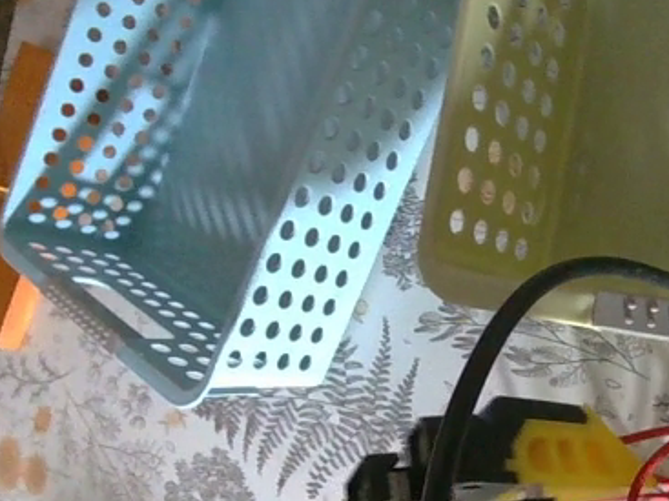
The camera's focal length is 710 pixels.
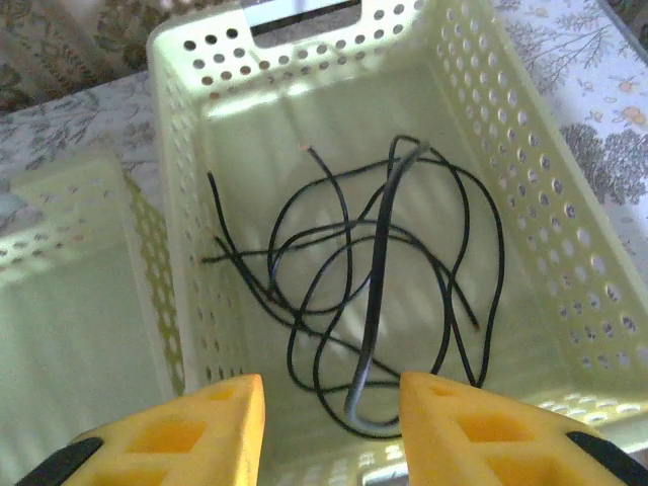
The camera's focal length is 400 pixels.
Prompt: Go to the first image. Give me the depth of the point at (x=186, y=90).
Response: roughly 473 mm

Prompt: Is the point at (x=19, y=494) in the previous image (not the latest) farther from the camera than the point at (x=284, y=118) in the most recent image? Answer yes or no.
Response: yes

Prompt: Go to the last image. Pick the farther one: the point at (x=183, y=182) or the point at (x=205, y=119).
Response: the point at (x=205, y=119)

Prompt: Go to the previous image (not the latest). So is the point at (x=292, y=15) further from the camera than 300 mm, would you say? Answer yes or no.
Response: yes

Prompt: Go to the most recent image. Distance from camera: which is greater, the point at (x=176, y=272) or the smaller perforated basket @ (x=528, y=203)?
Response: the smaller perforated basket @ (x=528, y=203)

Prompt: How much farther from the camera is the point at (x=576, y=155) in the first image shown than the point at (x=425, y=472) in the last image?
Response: 223 mm

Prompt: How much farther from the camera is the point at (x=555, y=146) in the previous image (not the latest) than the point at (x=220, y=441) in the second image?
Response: 234 mm

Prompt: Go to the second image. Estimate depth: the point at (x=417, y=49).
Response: roughly 309 mm

